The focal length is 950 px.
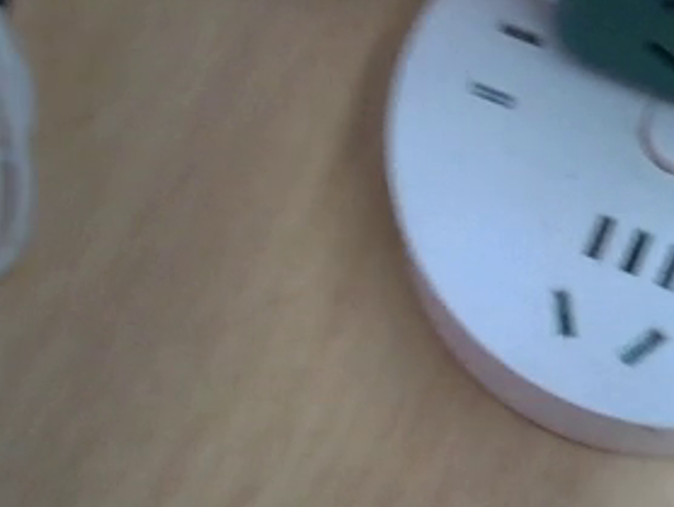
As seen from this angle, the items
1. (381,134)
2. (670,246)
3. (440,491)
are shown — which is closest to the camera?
(670,246)

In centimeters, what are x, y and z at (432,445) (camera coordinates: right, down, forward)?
(1.8, 3.6, 17.4)

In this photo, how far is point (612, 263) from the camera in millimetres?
151

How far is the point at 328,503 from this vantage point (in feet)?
0.570

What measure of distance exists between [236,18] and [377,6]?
1.17 inches

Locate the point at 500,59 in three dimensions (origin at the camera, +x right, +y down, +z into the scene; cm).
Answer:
(2.8, -3.3, 16.5)

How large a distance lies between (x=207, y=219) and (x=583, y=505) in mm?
92

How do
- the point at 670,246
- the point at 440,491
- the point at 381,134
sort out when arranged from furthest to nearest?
the point at 381,134
the point at 440,491
the point at 670,246

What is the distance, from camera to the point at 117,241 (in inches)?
7.76

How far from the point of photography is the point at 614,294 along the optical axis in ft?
0.490

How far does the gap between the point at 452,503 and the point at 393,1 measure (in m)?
0.105

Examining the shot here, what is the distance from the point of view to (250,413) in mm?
181

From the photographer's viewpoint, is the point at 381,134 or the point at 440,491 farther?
the point at 381,134

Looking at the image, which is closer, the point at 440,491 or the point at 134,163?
the point at 440,491

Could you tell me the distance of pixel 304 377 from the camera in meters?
0.182

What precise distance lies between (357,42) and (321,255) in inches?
1.85

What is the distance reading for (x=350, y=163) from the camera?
0.195 meters

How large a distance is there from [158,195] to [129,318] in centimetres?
2.6

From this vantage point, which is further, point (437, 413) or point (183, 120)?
point (183, 120)

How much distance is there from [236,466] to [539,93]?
8.7cm

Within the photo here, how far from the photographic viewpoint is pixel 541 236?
0.506ft

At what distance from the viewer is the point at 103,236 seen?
7.79 inches

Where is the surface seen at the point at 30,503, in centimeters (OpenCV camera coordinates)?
(-5.7, 4.7, 18.2)
